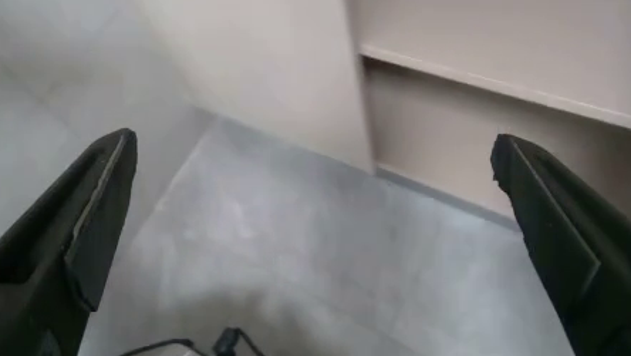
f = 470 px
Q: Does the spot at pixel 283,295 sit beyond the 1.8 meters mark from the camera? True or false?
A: False
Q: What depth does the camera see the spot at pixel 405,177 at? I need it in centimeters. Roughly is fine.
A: About 80 centimeters
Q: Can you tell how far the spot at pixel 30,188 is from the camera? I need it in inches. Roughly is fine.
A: About 29 inches
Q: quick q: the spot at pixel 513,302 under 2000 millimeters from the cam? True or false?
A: True
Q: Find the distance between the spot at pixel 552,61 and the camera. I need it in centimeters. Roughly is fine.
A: About 53 centimeters
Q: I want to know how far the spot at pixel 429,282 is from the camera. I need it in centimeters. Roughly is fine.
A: About 84 centimeters
